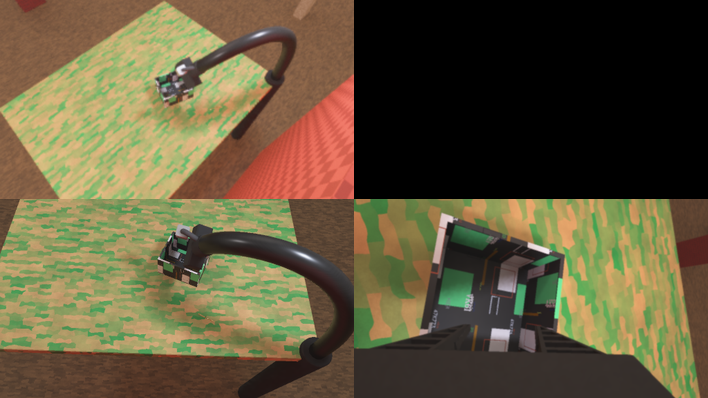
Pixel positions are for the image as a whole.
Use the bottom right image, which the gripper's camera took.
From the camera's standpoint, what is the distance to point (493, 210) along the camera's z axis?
0.243 m

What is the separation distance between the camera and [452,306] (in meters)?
0.211

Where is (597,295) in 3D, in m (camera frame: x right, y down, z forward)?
(0.115, -0.006, 0.329)

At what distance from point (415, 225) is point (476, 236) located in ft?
0.284

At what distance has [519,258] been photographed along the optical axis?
0.215m

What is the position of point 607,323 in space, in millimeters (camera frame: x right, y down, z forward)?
(137, 46, 339)

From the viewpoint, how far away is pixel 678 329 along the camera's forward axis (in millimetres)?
457

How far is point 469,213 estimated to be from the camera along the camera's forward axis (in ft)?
0.747

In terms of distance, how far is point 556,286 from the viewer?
0.638ft

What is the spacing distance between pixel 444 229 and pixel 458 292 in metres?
0.088

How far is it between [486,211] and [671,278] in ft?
1.476

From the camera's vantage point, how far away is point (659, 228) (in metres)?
0.435

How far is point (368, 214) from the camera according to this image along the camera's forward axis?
0.590ft

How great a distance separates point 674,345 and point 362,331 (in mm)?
575

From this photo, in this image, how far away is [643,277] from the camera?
398 millimetres

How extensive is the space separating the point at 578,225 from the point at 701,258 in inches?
83.16

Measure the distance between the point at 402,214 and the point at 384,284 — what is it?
0.076 metres

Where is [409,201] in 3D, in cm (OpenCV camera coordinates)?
(-13.2, -10.5, 19.7)
